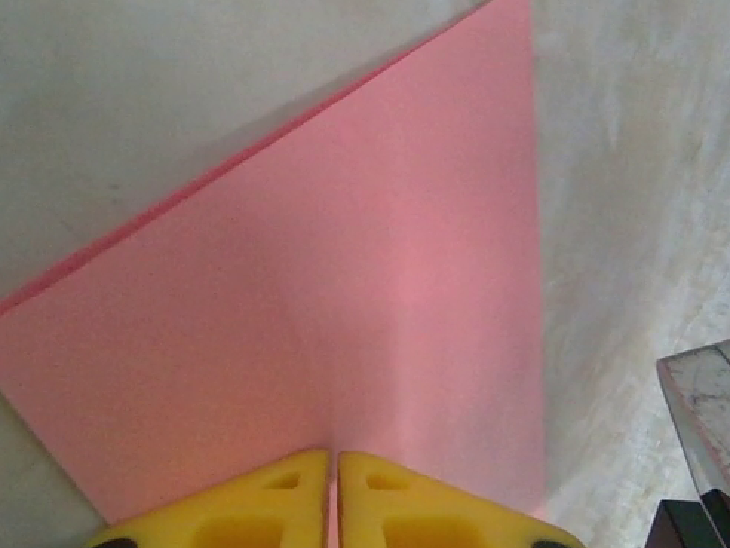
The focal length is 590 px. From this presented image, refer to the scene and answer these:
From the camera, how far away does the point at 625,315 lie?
0.203 m

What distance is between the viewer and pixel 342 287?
85 mm

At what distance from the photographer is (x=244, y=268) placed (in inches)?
2.79

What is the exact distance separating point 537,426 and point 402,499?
0.105 m

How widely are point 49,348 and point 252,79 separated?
36 mm

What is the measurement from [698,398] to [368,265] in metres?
0.054

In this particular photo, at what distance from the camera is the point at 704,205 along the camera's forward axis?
24.3 centimetres

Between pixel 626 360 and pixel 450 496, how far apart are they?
16.9 cm

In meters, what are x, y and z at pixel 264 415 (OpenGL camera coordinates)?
(-0.014, -0.020, -0.081)

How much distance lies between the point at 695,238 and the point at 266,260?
230 mm

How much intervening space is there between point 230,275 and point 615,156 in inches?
4.73

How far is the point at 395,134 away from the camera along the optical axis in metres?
0.085

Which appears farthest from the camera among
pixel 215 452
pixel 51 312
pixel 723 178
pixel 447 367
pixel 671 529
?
pixel 723 178

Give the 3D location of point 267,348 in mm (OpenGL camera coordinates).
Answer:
(-13, -10, -78)

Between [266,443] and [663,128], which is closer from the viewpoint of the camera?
[266,443]

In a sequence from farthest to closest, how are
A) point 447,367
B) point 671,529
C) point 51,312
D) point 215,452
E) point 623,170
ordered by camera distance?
1. point 623,170
2. point 671,529
3. point 447,367
4. point 215,452
5. point 51,312

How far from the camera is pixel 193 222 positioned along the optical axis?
6.4cm

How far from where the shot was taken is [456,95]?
94 millimetres

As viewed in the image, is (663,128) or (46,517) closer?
(46,517)

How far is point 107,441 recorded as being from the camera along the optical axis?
0.207ft

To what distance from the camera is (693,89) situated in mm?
190

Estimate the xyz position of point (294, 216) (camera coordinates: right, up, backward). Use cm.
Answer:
(-0.9, 0.7, -7.5)

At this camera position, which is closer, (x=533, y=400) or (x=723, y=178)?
(x=533, y=400)
